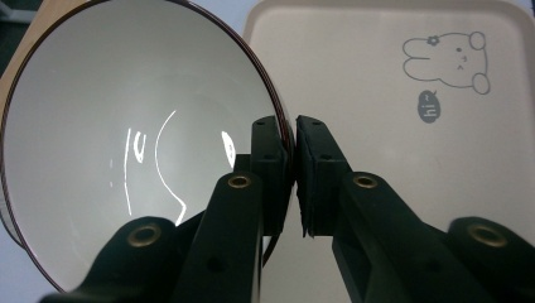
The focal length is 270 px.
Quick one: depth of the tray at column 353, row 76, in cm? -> 25.8
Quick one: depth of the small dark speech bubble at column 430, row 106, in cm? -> 23.7
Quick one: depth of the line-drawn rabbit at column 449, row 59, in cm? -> 24.9
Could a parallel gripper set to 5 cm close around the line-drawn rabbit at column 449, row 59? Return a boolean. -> false
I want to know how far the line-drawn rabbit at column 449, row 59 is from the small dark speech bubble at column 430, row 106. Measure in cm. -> 5.3
